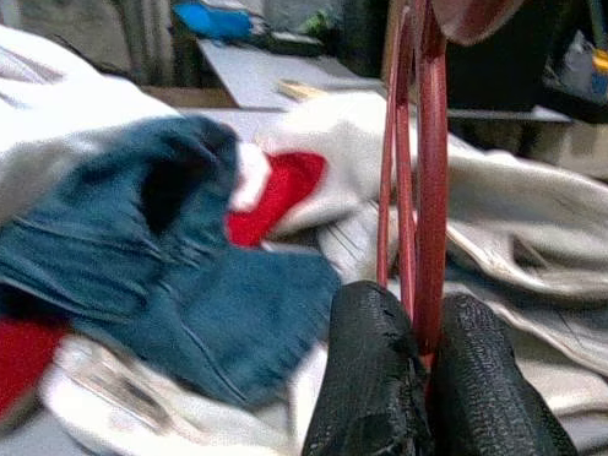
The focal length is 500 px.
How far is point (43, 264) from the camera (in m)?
0.21
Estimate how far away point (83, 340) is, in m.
0.23
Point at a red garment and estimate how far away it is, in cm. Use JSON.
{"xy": [296, 174], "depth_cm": 40.1}
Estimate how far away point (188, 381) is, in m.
0.24
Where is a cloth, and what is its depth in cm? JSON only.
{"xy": [124, 248], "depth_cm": 22.1}
